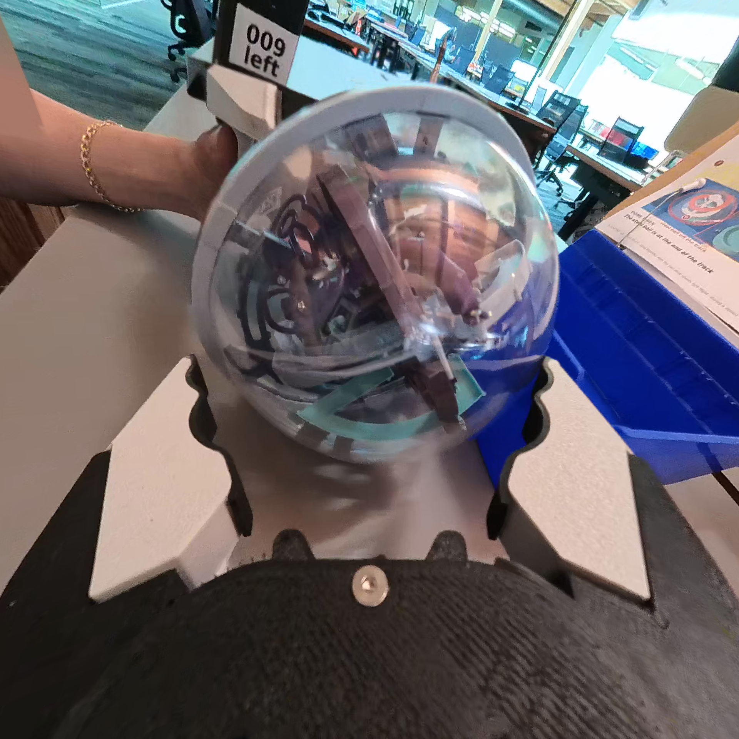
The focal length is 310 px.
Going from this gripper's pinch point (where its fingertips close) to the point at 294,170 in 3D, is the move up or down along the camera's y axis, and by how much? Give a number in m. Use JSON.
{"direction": "up", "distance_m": 0.048}

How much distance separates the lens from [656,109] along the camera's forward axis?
12.722ft

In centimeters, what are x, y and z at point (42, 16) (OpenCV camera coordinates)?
(-280.2, -302.3, 265.7)

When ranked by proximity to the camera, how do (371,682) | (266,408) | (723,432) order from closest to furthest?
(371,682) → (266,408) → (723,432)

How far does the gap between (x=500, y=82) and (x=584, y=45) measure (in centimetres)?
235.4

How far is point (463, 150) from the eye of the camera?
0.104 meters

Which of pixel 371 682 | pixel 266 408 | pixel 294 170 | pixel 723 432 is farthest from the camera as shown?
pixel 723 432

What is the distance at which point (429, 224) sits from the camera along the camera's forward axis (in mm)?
101

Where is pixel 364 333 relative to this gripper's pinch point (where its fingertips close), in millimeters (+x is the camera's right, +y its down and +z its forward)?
(-2, 2, -50)

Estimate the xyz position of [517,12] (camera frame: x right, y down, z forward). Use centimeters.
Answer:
(219.8, -531.7, 461.8)

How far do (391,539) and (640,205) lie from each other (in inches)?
17.65

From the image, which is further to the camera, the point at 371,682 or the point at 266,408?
the point at 266,408

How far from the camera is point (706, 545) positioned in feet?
0.798

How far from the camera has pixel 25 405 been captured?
15.8 cm

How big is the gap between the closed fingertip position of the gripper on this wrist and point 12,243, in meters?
0.999

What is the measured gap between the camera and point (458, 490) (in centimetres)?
20.6

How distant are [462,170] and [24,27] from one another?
4.343m

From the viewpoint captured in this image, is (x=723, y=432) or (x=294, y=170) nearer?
(x=294, y=170)

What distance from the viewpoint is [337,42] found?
7.609 ft

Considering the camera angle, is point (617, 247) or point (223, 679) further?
point (617, 247)

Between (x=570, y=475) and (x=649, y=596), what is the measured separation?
0.024m

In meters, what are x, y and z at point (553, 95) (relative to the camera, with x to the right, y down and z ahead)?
(2.111, -3.139, 3.554)

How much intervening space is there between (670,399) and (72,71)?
12.111 ft

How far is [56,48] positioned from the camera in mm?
2338

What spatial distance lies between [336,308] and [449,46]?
21.575ft

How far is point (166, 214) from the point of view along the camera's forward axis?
0.294 meters

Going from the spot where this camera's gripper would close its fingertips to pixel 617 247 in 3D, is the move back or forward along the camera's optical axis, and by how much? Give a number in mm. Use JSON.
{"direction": "forward", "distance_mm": 185}
